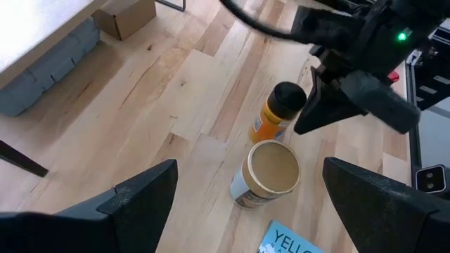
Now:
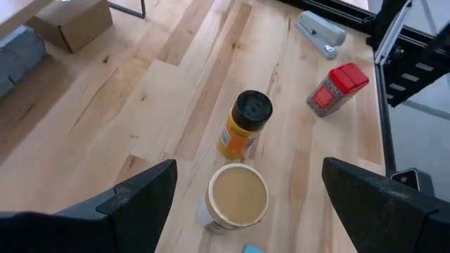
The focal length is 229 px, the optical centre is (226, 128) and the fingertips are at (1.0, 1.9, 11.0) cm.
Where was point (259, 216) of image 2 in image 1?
[292, 186]
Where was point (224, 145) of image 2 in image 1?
[255, 130]
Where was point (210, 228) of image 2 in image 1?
[242, 200]
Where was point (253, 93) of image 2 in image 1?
[289, 84]
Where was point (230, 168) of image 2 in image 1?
[266, 143]
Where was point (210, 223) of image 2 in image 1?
[244, 193]
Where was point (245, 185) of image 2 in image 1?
[280, 160]
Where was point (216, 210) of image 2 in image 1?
[255, 178]
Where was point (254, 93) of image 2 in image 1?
[289, 84]
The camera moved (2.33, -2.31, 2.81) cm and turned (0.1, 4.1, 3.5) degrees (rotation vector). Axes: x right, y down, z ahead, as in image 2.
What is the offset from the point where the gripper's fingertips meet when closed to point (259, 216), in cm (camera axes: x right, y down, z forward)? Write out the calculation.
Same point in image 1: (292, 186)
Lens distortion: small
Without the rotation = (292, 186) rotated by (-0.1, -4.1, -3.5) degrees = (278, 182)
Shift in y = 182 − 216 = -34 px
Pixels from centre = 182 − 128 = 54 px
Depth = (focal length × move down − pixels from centre × move ahead) / shift = (229 × (-2.31) − 54 × 2.81) / (-34) = (-528.99 − 151.74) / (-34) = -680.73 / (-34) = 20.0 cm
Right of the camera = (x − centre x) × depth / focal length = (259 − 226) × 20.0 / 229 = 2.9 cm
Down from the camera = (y − centre y) × depth / focal length = (216 − 128) × 20.0 / 229 = 7.7 cm
Offset = (right, down, depth) − fingertips = (2.9, 7.7, 20.0) − (1.0, 1.9, 11.0) = (1.9, 5.8, 9.0) cm
Between the fingers? no
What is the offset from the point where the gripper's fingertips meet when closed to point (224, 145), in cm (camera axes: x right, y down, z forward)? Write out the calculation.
Same point in image 1: (255, 130)
Lens distortion: small
Without the rotation = (255, 130) rotated by (-0.1, -4.1, -3.5) degrees = (239, 129)
Shift in y = 129 − 145 = -16 px
Pixels from centre = 129 − 128 = 1 px
Depth = (focal length × move down − pixels from centre × move ahead) / shift = (229 × (-2.31) − 1 × 2.81) / (-16) = (-528.99 − 2.81) / (-16) = -531.8 / (-16) = 33.2 cm
Right of the camera = (x − centre x) × depth / focal length = (224 − 226) × 33.2 / 229 = -0.3 cm
Down from the camera = (y − centre y) × depth / focal length = (145 − 128) × 33.2 / 229 = 2.5 cm
Offset = (right, down, depth) − fingertips = (-0.3, 2.5, 33.2) − (1.0, 1.9, 11.0) = (-1.3, 0.6, 22.2) cm
Between the fingers? no
